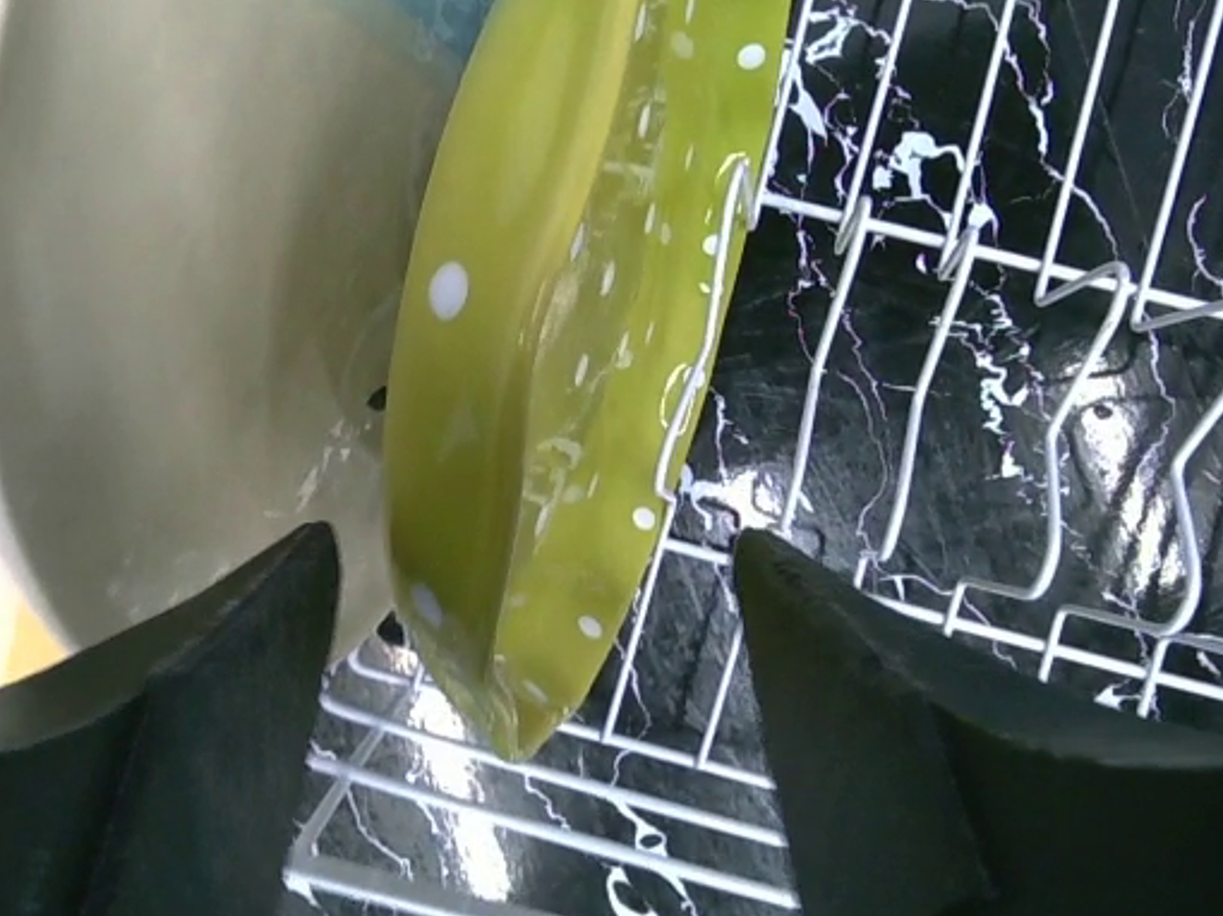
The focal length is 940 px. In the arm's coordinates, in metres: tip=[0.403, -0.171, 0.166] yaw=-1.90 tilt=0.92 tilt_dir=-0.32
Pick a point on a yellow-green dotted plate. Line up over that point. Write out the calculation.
Yellow-green dotted plate: at (516, 418)
Spot straight below the gripper: (542, 554)
Gap right in the image ≈ -0.002 m
Gap up in the image ≈ 0.019 m
Image right, in the arm's axes = (cos(yaw), sin(yaw)) = (cos(-1.90), sin(-1.90)) = (-0.323, -0.946)
Image up, in the arm's axes = (-sin(yaw), cos(yaw)) = (0.946, -0.323)
Move = gap right × image right + gap up × image up = -0.002 × (-0.323, -0.946) + 0.019 × (0.946, -0.323) = (0.019, -0.004) m
New position = tip + move = (0.403, -0.171) + (0.019, -0.004) = (0.422, -0.175) m
Distance to move = √(0.019² + (-0.004)²) = 0.019 m
Already lined up (within 0.02 m)? 0.019 < 0.02, so yes
